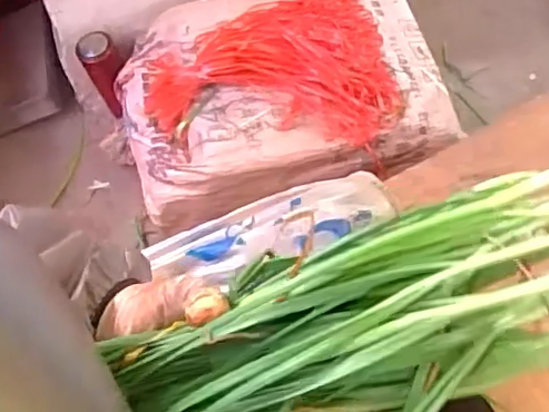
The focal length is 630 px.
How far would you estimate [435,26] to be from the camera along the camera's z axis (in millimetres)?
1441

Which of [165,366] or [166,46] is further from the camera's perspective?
[166,46]

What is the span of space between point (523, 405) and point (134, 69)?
2.422 feet

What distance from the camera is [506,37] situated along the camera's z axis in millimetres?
1410

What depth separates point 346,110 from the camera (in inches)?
36.36

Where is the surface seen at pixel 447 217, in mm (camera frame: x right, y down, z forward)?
(81, 4, 300)

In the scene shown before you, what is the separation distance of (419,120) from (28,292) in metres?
0.718

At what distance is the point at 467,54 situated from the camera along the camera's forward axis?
144.1 centimetres

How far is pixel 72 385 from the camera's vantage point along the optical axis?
0.288 metres

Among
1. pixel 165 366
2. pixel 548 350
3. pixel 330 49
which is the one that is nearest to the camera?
pixel 548 350

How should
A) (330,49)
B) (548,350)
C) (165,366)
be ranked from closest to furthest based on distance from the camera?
1. (548,350)
2. (165,366)
3. (330,49)

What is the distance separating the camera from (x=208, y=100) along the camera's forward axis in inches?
37.16

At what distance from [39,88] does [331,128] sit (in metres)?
0.551

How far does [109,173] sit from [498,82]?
763mm

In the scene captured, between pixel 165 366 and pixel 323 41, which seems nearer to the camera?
pixel 165 366

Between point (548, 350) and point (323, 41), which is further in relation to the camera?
point (323, 41)

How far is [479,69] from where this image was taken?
4.072 ft

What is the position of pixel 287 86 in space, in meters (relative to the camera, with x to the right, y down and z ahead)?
(0.019, -0.186, 0.944)

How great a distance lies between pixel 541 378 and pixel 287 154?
1.429 ft

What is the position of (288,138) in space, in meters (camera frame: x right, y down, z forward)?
(0.020, -0.102, 0.907)

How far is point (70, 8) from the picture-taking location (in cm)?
100.0

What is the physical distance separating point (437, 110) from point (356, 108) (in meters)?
0.120

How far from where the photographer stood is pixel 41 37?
1063mm
